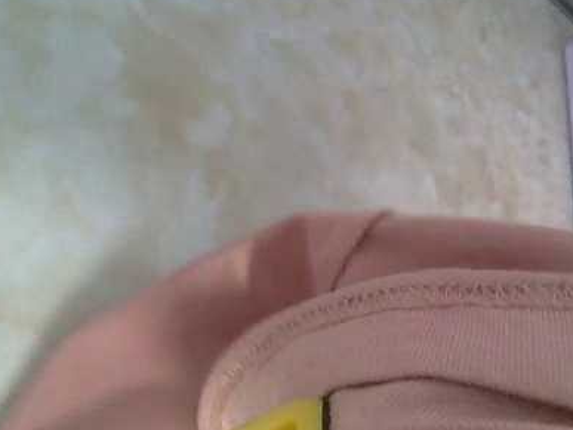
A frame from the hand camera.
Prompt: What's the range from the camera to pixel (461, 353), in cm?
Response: About 8.0 centimeters.

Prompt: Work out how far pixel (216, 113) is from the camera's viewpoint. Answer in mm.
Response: Roughly 250 millimeters from the viewpoint.

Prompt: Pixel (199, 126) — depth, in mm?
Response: I'd estimate 243 millimeters.

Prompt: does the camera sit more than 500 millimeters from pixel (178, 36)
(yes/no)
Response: no

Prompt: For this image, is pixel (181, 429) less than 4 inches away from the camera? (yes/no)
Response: no

